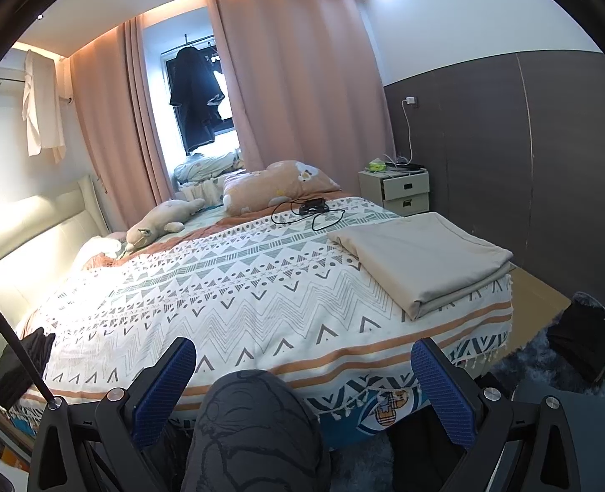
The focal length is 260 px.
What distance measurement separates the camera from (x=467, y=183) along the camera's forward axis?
1.365m

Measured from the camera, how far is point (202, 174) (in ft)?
6.035

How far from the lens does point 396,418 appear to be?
0.446 metres

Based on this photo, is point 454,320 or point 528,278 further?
point 528,278

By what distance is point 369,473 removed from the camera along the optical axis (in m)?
0.466

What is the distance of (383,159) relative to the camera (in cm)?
210.5

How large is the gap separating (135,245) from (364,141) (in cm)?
183.9

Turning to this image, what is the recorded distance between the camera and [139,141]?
1.510 m

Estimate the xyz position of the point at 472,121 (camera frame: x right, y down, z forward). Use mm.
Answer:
(951, -725, 1146)

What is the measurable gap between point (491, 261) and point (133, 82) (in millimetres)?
2128

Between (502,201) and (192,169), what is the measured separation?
6.727ft

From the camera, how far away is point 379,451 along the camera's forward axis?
0.521 meters

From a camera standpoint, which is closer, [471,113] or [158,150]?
[471,113]

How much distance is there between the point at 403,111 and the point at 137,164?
6.564ft

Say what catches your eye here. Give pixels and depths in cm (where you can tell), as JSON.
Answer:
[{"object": "bed", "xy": [265, 301]}, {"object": "folded beige cloth", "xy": [422, 257]}, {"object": "dark coat", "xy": [194, 96]}, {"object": "peach pillow", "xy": [278, 184]}, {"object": "nightstand", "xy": [395, 190], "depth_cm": 182.6}, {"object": "plush animal", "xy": [163, 222], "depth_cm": 139.4}]

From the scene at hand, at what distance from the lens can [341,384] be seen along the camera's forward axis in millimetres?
387

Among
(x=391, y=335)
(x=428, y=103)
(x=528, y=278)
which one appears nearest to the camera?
(x=391, y=335)

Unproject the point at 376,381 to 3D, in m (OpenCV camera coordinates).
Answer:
(0.130, 0.233, 0.404)
